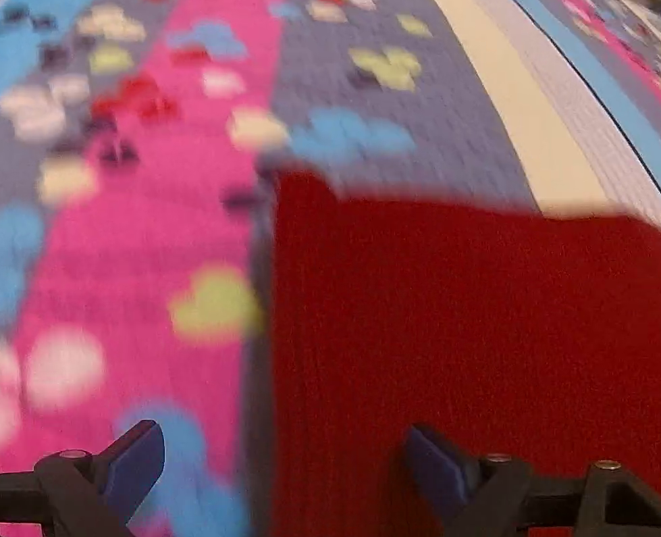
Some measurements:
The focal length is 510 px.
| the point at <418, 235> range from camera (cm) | 26.5 |
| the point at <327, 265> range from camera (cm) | 23.7 |
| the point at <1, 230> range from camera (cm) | 23.7 |
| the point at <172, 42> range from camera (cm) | 40.2 |
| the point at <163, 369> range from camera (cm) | 21.5 |
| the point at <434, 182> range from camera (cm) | 34.6 |
